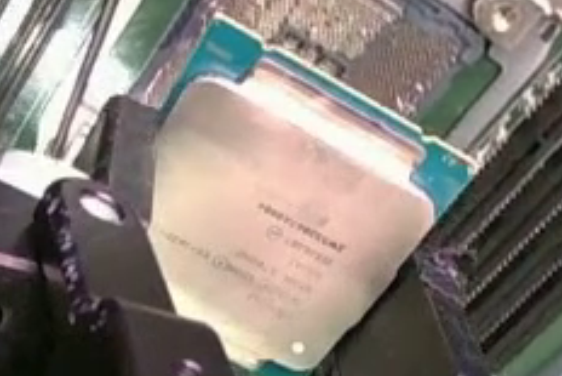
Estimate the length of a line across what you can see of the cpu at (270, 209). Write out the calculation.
Physical size: about 4.2 cm
Endpoints: (157, 140), (388, 281)
Apparent size = sqrt((388 - 157)^2 + (281 - 140)^2) = 271 px
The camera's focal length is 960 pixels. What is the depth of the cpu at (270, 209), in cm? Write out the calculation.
Distance from the camera = focal length * physical size / apparent size = 960 * 4.2 / 271 = 14.9 cm
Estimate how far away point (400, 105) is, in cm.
18.8
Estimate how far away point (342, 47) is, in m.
0.182
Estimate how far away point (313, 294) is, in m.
0.151
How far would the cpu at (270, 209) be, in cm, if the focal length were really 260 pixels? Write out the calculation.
Distance from the camera = focal length * physical size / apparent size = 260 * 4.2 / 271 = 4.0 cm
